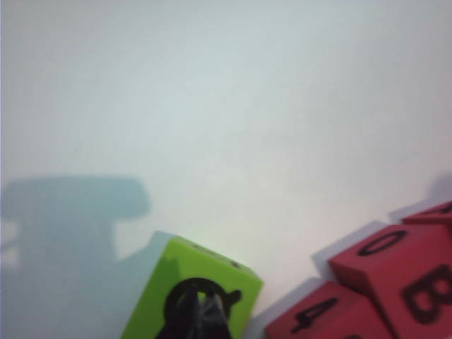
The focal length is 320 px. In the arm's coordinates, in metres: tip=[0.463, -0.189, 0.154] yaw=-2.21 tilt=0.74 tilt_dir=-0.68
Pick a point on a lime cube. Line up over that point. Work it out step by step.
Lime cube: pixel (152, 300)
Where the gripper would land: (207, 279)
Gap right in the picture ≈ -0.025 m
Gap up in the picture ≈ -0.010 m
Picture right, in the arm's axes = (cos(yaw), sin(yaw)) = (cos(-2.21), sin(-2.21)) = (-0.597, -0.803)
Picture up, in the arm's axes = (-sin(yaw), cos(yaw)) = (0.803, -0.597)
Move = gap right · picture right + gap up · picture up = -0.025 · (-0.597, -0.803) + (-0.010) · (0.803, -0.597) = (0.007, 0.026) m
Target = tip + move = (0.463, -0.189) + (0.007, 0.026) = (0.470, -0.163) m
Distance to move = √(0.007² + 0.026²) = 0.027 m
Lined up before moving (within 0.02 m)? 0.027 ≥ 0.02, so no
